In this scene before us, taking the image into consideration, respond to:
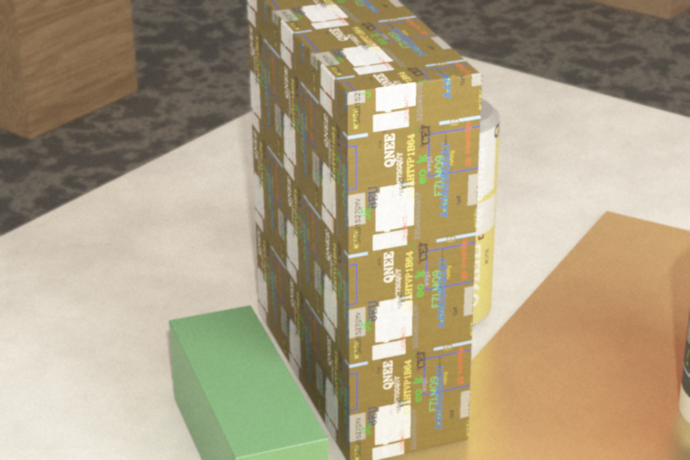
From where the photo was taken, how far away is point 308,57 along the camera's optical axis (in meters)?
0.744

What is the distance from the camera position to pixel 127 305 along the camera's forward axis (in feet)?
3.099

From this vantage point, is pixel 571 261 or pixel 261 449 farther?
pixel 571 261

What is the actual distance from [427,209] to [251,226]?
0.311 meters

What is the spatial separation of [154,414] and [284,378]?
0.103 m

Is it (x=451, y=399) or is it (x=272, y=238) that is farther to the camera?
(x=272, y=238)

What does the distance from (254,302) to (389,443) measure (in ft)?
0.591

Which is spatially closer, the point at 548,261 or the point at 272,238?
the point at 272,238

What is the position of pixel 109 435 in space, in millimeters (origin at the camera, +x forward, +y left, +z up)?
(826, 126, -110)

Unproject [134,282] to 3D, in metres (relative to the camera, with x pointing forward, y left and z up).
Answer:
(0.969, 0.133, -0.033)

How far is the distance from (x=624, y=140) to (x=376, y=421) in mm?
441

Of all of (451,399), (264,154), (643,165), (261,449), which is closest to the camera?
(261,449)

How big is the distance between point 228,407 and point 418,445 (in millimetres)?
111

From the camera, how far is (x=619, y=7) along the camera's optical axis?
3557 mm

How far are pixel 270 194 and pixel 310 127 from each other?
10.3cm

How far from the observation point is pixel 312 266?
800mm

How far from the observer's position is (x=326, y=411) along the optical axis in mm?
821

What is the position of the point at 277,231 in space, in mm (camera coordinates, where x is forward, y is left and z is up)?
(855, 37, -1)

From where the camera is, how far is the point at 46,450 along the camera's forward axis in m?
0.814

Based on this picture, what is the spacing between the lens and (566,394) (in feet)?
2.794

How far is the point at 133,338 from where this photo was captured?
35.84 inches

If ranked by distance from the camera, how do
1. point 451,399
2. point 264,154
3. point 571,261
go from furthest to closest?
point 571,261
point 264,154
point 451,399

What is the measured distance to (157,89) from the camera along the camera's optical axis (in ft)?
10.381
